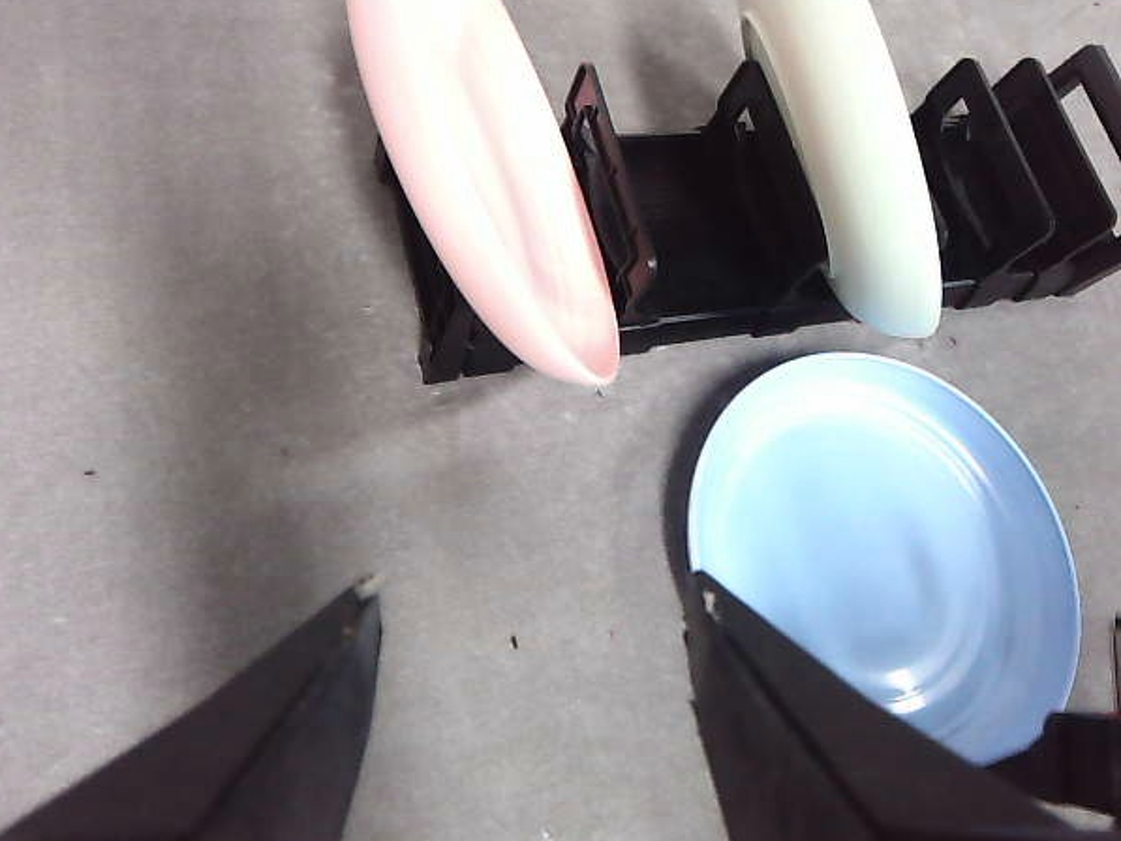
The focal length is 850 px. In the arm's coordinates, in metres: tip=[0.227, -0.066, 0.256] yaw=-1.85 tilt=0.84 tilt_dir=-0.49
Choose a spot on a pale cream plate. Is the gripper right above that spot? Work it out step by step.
Pale cream plate: pixel (842, 134)
Going straight down, the gripper lands at: (396, 741)
Gap right in the image ~ 0.128 m
Gap up in the image ~ 0.189 m
Image right, in the arm's axes = (cos(yaw), sin(yaw)) = (cos(-1.85), sin(-1.85)) = (-0.276, -0.961)
Image up, in the arm's axes = (-sin(yaw), cos(yaw)) = (0.961, -0.276)
Move = gap right * image right + gap up * image up = 0.128 * (-0.276, -0.961) + 0.189 * (0.961, -0.276) = (0.146, -0.175) m
Goal = tip + move = (0.227, -0.066) + (0.146, -0.175) = (0.373, -0.241) m
Length of the move = sqrt(0.146**2 + (-0.175)**2) = 0.228 m
Lined up (within 0.02 m)? 0.228 >= 0.02, so no
